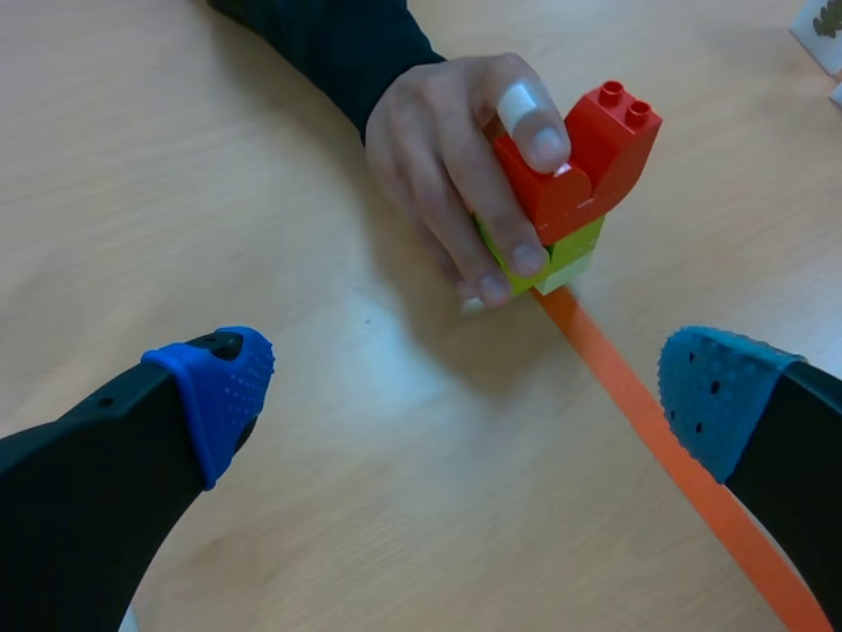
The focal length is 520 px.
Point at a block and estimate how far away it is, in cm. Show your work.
Location: (574, 269)
Edges: (538, 290), (590, 261)
Apparent size = sqrt((590 - 538)^2 + (290 - 261)^2) = 60 px
True size ≈ 3.2 cm
Depth = focal length * true size / apparent size = 520 * 3.2 / 60 = 27.7 cm
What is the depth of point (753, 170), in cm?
33.6
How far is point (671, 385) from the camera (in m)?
0.106
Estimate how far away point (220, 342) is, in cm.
9.7
